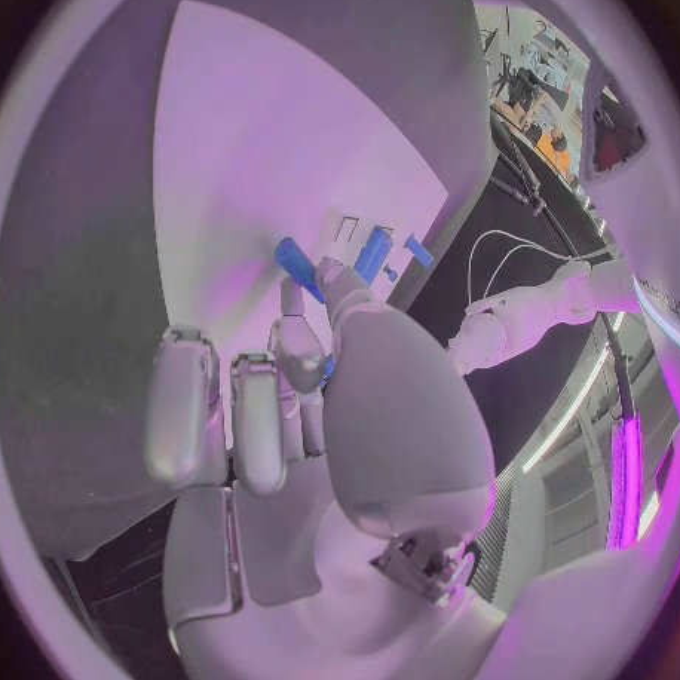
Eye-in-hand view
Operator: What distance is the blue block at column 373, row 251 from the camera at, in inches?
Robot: roughly 6.6 in
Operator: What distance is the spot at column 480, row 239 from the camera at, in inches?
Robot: roughly 23.0 in
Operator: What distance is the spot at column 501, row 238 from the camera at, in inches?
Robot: roughly 21.0 in
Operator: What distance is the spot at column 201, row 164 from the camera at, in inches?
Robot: roughly 2.3 in
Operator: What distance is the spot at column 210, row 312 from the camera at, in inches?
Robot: roughly 4.4 in
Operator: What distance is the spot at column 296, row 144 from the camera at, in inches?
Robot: roughly 3.3 in
